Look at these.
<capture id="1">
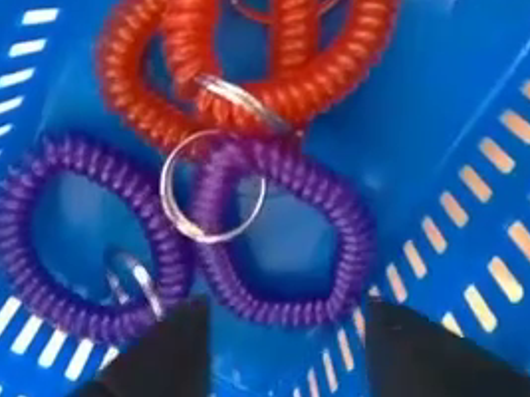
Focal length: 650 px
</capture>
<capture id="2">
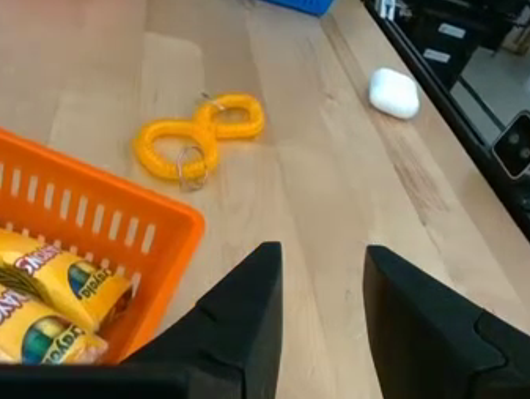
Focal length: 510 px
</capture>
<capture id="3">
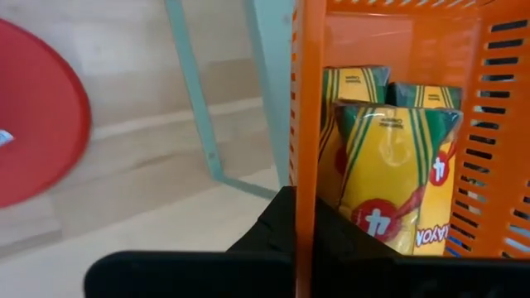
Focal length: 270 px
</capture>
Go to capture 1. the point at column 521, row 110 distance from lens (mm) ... 134
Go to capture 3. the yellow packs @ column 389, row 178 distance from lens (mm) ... 102
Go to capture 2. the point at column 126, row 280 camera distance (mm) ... 230
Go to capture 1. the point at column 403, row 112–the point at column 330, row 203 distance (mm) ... 27
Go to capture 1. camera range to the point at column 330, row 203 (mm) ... 139
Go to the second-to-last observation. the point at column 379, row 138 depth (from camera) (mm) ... 426
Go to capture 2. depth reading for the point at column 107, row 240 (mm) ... 226
